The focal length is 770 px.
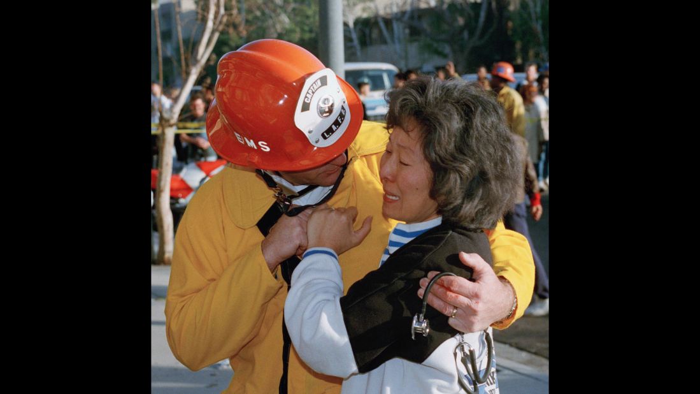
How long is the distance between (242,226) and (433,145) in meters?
0.56

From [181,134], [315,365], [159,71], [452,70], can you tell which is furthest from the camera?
[452,70]

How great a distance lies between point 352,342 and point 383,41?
1734 inches

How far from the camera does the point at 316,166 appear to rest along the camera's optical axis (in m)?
2.10

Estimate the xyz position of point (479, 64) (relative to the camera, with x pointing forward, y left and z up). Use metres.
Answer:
(36.81, -6.22, 6.35)

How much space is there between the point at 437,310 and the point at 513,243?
447 millimetres

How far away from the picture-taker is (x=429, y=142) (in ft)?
6.06

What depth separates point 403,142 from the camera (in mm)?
1901

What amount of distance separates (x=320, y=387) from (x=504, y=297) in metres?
0.57

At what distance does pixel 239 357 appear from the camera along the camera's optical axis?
7.12ft

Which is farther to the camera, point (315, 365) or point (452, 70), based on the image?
point (452, 70)

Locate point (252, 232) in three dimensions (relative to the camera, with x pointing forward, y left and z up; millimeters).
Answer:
(2055, 261, -95)

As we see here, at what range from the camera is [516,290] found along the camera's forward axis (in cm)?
193

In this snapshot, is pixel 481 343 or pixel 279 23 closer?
pixel 481 343

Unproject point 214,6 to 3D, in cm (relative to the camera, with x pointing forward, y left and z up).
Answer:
(787, 139, 195)

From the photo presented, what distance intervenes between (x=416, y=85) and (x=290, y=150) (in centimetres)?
39

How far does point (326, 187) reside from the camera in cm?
220

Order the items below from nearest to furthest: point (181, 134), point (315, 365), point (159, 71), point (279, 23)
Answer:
point (315, 365) < point (159, 71) < point (181, 134) < point (279, 23)

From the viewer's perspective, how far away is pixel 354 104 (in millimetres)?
2213

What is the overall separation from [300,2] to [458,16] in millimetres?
8391

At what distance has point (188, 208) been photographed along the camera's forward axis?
2096mm

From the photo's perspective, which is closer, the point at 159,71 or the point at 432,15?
the point at 159,71

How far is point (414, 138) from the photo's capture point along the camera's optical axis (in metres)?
1.88
